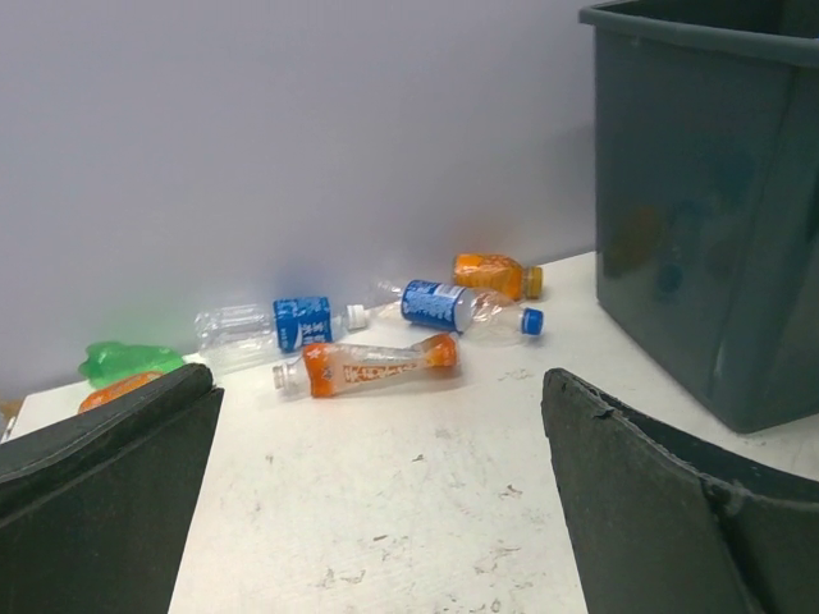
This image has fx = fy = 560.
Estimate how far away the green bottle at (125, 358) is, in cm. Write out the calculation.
Real size ≈ 10.7 cm
Edge pixels: (78, 370), (169, 348)
Size in the image = √((169 − 78)² + (370 − 348)²) = 94 px
Depth = focal length × real size / size in the image = 560 × 10.7 / 94 = 63.7 cm
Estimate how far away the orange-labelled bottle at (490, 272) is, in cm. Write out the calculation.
Real size ≈ 11.7 cm
Edge pixels: (455, 263), (541, 286)
Size in the image = √((541 − 455)² + (286 − 263)²) = 89 px
Depth = focal length × real size / size in the image = 560 × 11.7 / 89 = 73.6 cm
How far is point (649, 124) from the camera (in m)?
0.49
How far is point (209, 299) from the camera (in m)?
0.70
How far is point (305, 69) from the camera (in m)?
0.59
